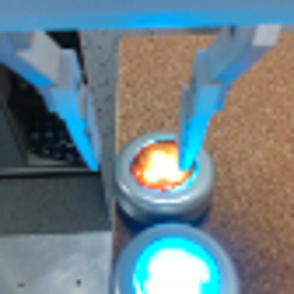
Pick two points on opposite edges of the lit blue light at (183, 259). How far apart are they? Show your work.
Physical size ≈ 5.7 cm
Endpoints: (120, 259), (229, 259)
Size in pixels = 229 − 120 = 109 px
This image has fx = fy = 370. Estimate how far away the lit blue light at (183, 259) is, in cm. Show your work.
Distance = focal length × physical size / size in pixels = 370 × 5.7 / 109 = 19.3 cm
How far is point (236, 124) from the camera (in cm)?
31.4
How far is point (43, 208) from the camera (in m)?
1.767
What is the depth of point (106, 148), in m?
1.276
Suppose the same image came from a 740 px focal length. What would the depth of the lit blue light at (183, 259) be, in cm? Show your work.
Distance = focal length × physical size / size in pixels = 740 × 5.7 / 109 = 38.7 cm
